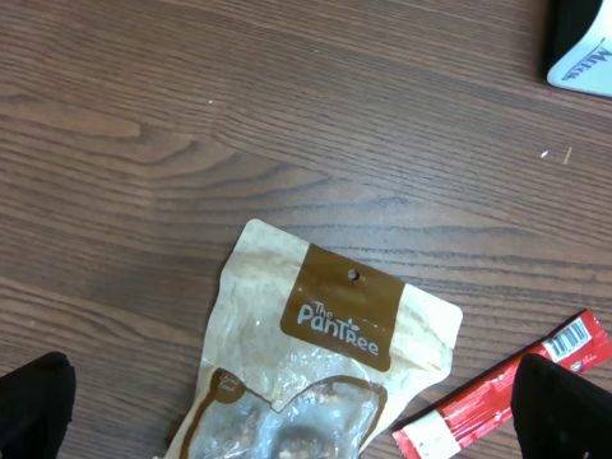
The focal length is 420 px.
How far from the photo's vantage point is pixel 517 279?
0.289 m

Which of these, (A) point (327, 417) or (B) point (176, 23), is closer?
(A) point (327, 417)

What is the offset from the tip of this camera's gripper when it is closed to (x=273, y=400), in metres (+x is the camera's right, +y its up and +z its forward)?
(-0.015, -0.070, 0.155)

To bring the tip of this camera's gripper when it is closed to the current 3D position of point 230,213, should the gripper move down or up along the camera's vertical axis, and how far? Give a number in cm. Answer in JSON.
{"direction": "up", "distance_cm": 4.5}

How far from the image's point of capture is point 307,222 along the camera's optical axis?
281mm

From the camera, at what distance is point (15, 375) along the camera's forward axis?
0.074 m

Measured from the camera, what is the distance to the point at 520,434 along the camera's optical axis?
8.6 cm

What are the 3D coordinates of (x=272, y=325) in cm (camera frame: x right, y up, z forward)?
(-2.0, -5.7, 24.5)

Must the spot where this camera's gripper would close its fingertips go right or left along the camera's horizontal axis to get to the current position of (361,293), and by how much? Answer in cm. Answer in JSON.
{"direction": "right", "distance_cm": 4.0}

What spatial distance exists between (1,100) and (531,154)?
369mm

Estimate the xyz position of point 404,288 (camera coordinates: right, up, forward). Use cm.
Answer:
(6.6, -4.0, 28.0)

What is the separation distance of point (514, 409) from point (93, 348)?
0.257 metres

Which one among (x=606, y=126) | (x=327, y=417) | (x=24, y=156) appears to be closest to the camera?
(x=327, y=417)

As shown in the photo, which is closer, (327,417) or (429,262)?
(327,417)

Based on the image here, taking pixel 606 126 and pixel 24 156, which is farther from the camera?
pixel 606 126

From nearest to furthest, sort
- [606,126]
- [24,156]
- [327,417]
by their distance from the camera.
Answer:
[327,417]
[24,156]
[606,126]

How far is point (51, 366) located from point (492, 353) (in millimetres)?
275

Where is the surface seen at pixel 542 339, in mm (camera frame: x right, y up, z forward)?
(161, -75, 287)

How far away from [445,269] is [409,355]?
0.065m

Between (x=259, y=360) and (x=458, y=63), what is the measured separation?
0.245 meters

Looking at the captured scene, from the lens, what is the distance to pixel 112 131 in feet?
0.908

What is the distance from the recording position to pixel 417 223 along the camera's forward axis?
287 millimetres

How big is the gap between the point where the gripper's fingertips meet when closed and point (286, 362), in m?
0.156

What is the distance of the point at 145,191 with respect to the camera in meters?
0.275

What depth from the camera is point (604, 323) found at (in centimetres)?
29.1

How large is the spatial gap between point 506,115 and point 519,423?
262mm

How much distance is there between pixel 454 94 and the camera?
11.65 inches
